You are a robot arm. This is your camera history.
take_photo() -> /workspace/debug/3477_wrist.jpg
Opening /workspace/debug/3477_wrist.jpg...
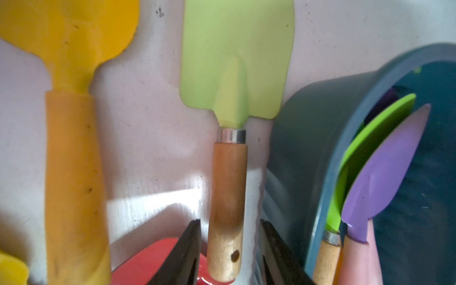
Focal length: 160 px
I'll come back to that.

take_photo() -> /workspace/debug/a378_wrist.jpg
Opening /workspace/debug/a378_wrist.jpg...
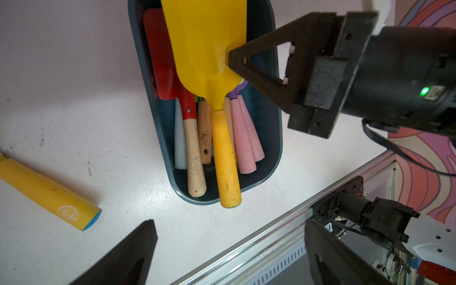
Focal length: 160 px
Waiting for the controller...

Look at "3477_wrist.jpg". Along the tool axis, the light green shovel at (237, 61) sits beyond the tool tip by 51 mm.
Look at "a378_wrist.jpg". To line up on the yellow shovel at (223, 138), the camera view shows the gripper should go up.
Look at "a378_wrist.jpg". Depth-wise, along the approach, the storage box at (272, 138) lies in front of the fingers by 156 mm.
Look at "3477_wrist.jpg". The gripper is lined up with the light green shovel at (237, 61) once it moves 6 mm right and 84 mm up.
